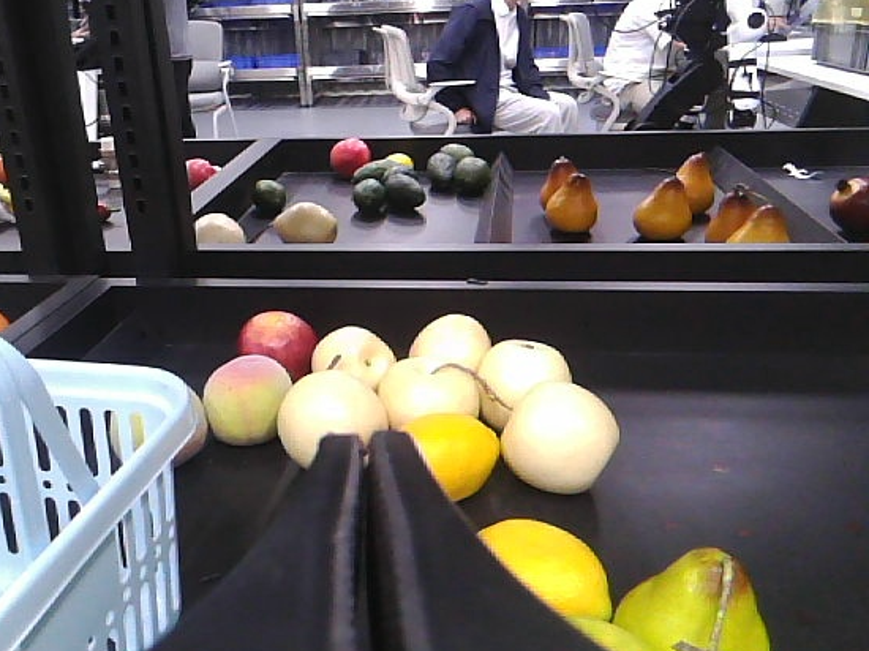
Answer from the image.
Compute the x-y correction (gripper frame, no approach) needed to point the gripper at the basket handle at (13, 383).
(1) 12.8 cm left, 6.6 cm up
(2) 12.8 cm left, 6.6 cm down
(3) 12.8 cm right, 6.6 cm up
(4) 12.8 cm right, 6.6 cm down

(2) 12.8 cm left, 6.6 cm down

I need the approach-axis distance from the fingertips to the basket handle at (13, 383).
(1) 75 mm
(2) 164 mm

(2) 164 mm

